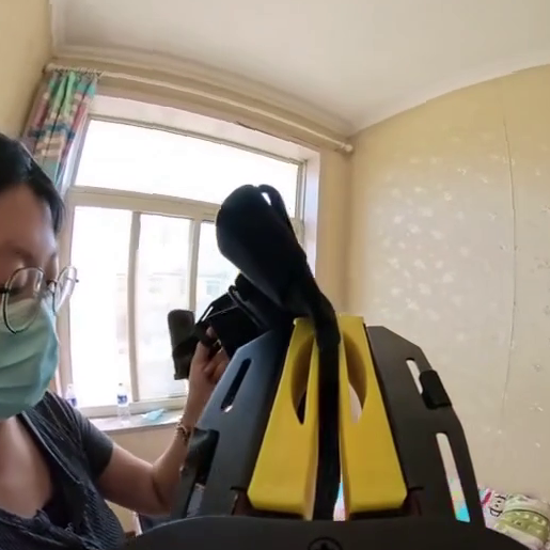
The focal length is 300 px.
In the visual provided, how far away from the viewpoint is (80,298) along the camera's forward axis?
1812mm

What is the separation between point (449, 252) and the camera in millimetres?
1663

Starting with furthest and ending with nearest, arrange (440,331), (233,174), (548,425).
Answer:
(233,174), (440,331), (548,425)

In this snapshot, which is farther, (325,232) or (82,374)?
(325,232)

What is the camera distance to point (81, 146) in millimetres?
1879

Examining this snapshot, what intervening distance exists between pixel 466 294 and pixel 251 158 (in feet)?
6.475

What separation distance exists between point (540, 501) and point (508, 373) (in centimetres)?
73.7

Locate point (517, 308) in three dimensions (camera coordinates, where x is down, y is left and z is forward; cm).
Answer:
(13.2, -125.9, 123.6)

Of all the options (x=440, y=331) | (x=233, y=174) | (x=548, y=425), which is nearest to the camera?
(x=548, y=425)

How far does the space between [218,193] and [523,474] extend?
275.9 cm

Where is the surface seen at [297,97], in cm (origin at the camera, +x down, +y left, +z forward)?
(-145.8, -14.1, 227.1)

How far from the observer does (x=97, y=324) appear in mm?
1845

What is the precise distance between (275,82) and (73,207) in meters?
1.693

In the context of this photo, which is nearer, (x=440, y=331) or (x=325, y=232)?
(x=440, y=331)

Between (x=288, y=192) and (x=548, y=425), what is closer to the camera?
(x=548, y=425)

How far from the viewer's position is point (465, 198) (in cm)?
159.4

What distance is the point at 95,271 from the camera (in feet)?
6.163

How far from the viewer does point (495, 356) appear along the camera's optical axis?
1.303 m

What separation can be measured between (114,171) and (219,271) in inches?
42.83

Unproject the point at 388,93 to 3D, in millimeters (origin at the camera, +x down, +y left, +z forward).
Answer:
(-1442, -815, 2027)

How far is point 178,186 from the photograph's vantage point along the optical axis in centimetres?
220.5

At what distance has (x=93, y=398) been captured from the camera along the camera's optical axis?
5.701 ft

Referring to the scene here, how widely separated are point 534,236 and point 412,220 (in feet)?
2.807
